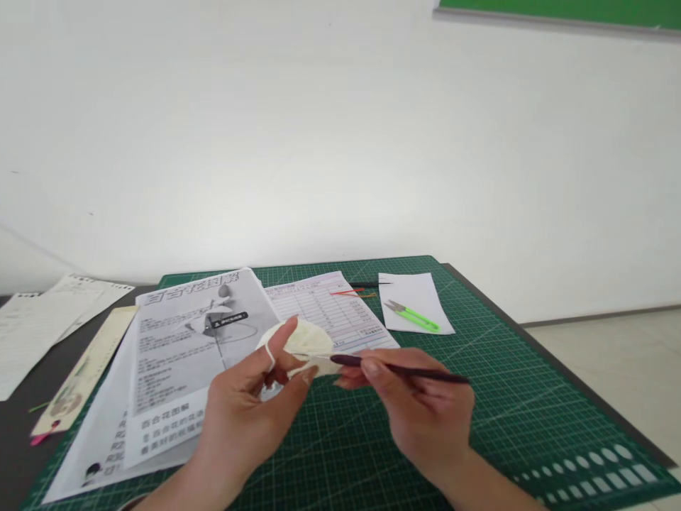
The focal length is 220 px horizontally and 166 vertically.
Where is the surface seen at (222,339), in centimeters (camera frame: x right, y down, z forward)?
(-17.8, 16.8, 32.2)

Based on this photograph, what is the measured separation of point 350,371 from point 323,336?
0.400 feet

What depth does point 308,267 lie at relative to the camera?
1.602 ft

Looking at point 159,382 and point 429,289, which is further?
point 429,289

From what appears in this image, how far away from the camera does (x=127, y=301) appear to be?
35.4cm

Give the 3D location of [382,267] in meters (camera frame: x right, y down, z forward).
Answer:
(0.091, 0.036, 0.516)

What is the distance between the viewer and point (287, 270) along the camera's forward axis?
0.474m

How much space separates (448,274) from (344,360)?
1.287ft

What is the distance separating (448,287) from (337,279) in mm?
221

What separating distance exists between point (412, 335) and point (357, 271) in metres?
0.187

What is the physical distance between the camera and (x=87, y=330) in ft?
1.000

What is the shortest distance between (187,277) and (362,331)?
14.09 inches

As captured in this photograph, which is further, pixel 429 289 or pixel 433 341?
pixel 429 289

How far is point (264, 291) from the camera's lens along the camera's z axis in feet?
1.349

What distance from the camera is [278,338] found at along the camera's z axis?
18.4 cm

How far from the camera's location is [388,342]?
35.3 centimetres

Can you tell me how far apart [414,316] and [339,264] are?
20.3 centimetres

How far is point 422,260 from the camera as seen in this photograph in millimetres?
556

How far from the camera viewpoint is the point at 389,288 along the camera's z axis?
445 millimetres

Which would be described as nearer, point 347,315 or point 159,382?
point 159,382

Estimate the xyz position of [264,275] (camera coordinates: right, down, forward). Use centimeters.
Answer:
(-15.8, 5.6, 44.8)
